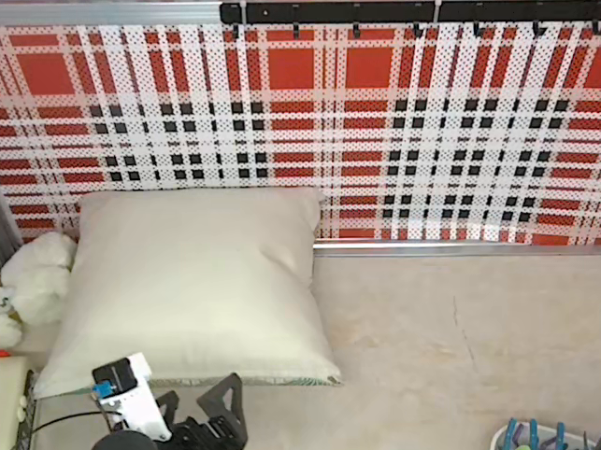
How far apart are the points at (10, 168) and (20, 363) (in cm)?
37.8
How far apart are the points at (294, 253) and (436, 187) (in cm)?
30.7
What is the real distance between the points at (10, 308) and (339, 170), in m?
0.58
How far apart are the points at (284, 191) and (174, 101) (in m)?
0.24
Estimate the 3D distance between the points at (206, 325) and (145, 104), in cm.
36.9
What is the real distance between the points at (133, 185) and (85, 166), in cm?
8.4
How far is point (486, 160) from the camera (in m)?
1.16
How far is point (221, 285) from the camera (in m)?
1.03
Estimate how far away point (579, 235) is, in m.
1.26
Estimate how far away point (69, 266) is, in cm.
106.9
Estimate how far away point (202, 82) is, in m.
1.03
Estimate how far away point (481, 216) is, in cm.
126.4
